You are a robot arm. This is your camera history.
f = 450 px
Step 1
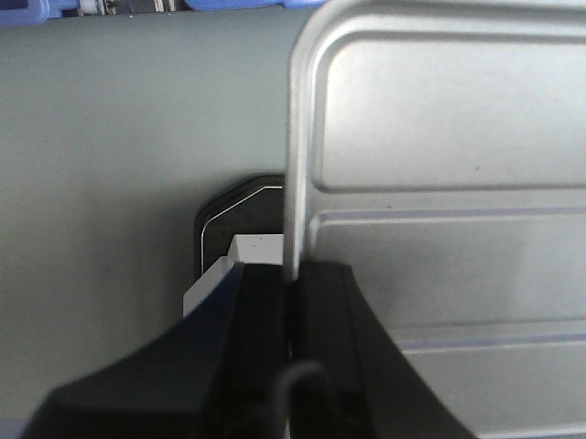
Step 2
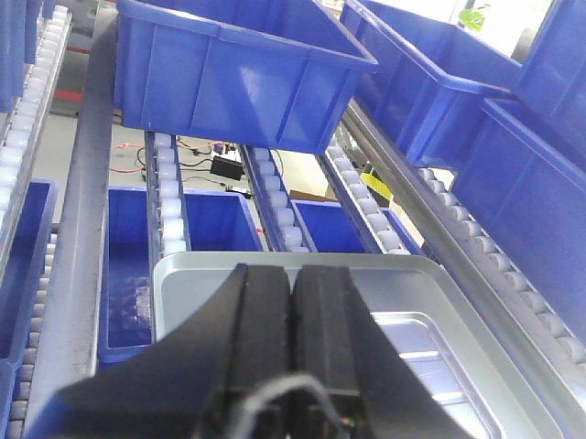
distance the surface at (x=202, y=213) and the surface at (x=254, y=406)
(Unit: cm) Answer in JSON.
{"value_cm": 123.5}
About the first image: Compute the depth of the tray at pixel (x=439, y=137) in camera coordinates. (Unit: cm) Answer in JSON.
{"value_cm": 11.2}
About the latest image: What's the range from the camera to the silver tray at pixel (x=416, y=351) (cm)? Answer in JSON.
{"value_cm": 44.3}
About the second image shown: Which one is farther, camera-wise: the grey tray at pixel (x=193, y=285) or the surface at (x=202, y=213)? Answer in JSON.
{"value": "surface at (x=202, y=213)"}
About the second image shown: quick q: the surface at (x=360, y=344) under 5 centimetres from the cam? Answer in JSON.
{"value": false}
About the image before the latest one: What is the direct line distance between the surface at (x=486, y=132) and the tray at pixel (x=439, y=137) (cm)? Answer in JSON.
{"value_cm": 1.2}
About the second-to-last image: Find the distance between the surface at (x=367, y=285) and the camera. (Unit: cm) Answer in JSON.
{"value_cm": 12.5}
